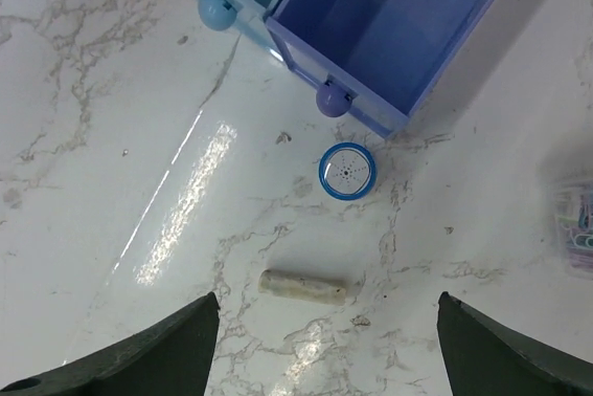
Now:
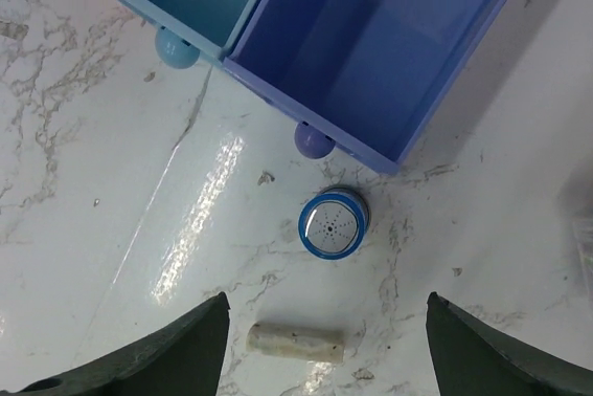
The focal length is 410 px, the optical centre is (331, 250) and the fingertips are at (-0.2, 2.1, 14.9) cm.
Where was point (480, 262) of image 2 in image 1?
[469, 223]
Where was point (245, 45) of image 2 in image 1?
[284, 8]
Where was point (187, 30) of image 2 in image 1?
out of view
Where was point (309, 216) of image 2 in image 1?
[329, 161]
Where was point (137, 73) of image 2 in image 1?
[171, 36]
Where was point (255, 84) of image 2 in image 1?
[290, 39]
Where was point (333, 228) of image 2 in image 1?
[348, 173]
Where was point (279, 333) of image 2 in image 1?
[289, 277]
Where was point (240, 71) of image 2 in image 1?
[279, 28]
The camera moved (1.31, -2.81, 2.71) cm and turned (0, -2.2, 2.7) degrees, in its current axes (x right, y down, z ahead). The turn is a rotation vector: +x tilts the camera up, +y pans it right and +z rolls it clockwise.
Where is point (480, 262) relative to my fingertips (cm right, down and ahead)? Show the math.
Same point in image 1: (469, 223)
Lens distortion: small
Without the rotation = (469, 223) rotated by (0, 2.2, -2.7) degrees = (485, 216)
Shift in y = 216 − 262 = -46 px
Pixels from centre = 216 − 250 = -34 px
Depth = (focal length × move down − pixels from centre × move ahead) / shift = (410 × (-2.81) − (-34) × 2.71) / (-46) = (-1152.1 − (-92.14)) / (-46) = -1059.96 / (-46) = 23.0 cm
Right of the camera = (x − centre x) × depth / focal length = (480 − 331) × 23.0 / 410 = 8.4 cm
Down from the camera = (y − centre y) × depth / focal length = (262 − 250) × 23.0 / 410 = 0.7 cm
Offset = (right, down, depth) − fingertips = (8.4, 0.7, 23.0) − (-0.2, 2.1, 14.9) = (8.6, -1.4, 8.1) cm
Between the fingers? no
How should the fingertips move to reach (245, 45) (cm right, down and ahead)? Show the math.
Same point in image 1: (284, 8)
Lens distortion: small
Without the rotation = (284, 8) rotated by (0, 2.2, -2.7) degrees = (289, 11)
Shift in x = 289 − 245 = 44 px
Pixels from centre = 289 − 331 = -42 px
Depth = (focal length × move right − pixels from centre × move ahead) / shift = (410 × 1.31 − (-42) × 2.71) / 44 = (537.1 − (-113.82)) / 44 = 650.92 / 44 = 14.8 cm
Right of the camera = (x − centre x) × depth / focal length = (245 − 331) × 14.8 / 410 = -3.1 cm
Down from the camera = (y − centre y) × depth / focal length = (45 − 250) × 14.8 / 410 = -7.4 cm
Offset = (right, down, depth) − fingertips = (-3.1, -7.4, 14.8) − (-0.2, 2.1, 14.9) = (-2.9, -9.5, -0.1) cm
Between the fingers? no
